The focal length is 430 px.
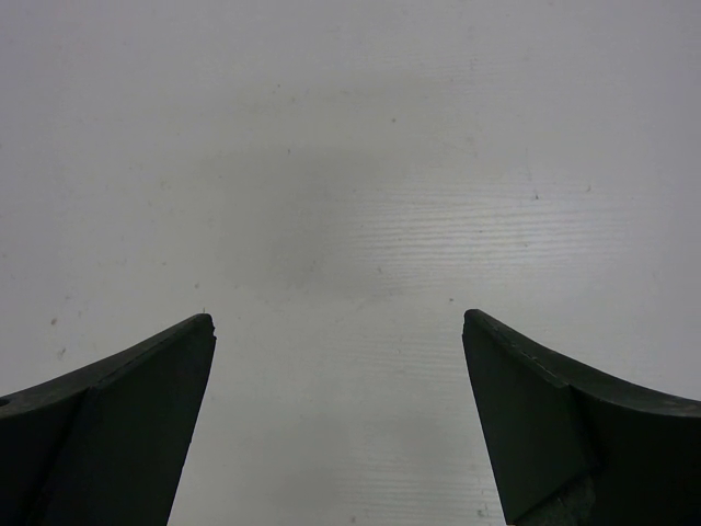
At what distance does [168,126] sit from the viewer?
36.8cm

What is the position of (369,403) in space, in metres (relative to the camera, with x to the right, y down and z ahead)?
(0.012, 0.100, 0.315)

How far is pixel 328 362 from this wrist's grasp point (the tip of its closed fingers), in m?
0.18

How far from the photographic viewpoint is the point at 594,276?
12.09 inches

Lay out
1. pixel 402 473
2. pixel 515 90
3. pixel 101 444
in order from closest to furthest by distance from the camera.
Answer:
pixel 101 444 < pixel 402 473 < pixel 515 90

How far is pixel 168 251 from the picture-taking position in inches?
13.86

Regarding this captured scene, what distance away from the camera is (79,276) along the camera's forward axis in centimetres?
36.0

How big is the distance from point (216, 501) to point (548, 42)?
17.07 inches

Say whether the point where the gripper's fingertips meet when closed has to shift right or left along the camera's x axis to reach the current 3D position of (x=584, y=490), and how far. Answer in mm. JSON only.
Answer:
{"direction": "right", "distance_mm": 44}

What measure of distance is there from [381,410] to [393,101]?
0.782 feet

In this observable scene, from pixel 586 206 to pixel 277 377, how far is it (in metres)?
0.26

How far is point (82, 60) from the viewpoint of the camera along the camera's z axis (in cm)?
38.9

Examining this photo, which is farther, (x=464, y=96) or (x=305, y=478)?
(x=464, y=96)

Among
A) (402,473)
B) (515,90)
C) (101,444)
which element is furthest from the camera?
(515,90)

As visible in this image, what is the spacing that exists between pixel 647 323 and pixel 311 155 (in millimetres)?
276

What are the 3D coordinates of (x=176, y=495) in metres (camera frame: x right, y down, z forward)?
(-0.133, 0.173, 0.323)

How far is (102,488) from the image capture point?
8.4 centimetres

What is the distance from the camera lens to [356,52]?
0.35m

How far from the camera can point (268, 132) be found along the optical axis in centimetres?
35.5

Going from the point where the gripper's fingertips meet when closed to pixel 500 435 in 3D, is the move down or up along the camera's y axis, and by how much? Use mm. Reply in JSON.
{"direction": "down", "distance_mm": 25}

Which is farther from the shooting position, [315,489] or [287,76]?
[287,76]

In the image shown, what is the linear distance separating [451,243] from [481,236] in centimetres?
2.2

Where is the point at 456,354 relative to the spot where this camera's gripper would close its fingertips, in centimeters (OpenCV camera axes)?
(8.0, 4.4, 16.3)

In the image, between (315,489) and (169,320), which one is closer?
(315,489)

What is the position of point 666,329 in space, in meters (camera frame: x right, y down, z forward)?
(0.217, 0.044, 0.296)

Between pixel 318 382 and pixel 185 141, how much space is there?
0.747ft

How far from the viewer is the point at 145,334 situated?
0.34m
